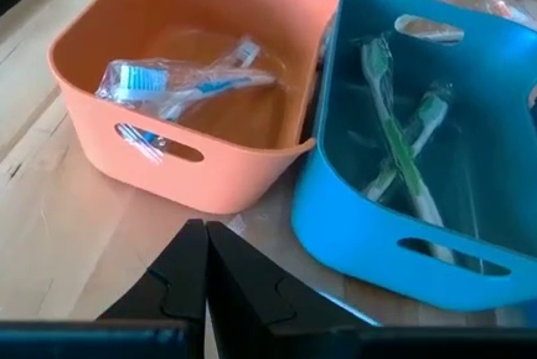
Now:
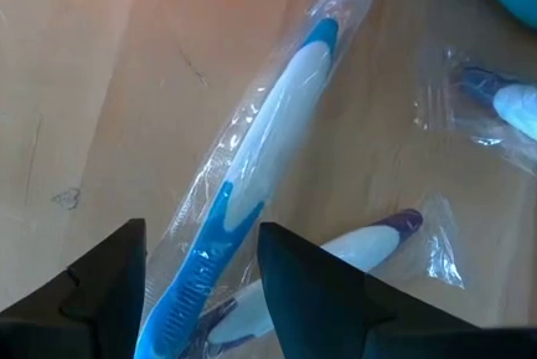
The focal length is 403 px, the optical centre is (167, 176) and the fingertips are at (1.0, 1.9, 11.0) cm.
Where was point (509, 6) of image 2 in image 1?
[310, 252]
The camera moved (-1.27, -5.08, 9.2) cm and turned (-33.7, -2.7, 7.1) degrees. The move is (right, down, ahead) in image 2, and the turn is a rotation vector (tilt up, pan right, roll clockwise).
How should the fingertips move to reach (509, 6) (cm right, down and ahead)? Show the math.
Match in image 1: (310, 252)
Lens distortion: small
Corrected for the turn = (310, 252) rotated by (33.7, 2.7, -7.1) degrees = (338, -18)
Shift in x = 338 - 509 = -171 px
Pixels from centre = 338 - 167 = 171 px
Depth = (focal length * move right - pixels from centre * move ahead) / shift = (403 * (-1.27) - 171 * 9.2) / (-171) = (-511.81 - 1573.2) / (-171) = -2085.01 / (-171) = 12.2 cm
Right of the camera: about 10.5 cm
Down from the camera: about -5.2 cm
Offset = (right, down, depth) - fingertips = (10.5, -5.2, 12.2) - (1.0, 1.9, 11.0) = (9.5, -7.1, 1.2) cm
Between the fingers? no
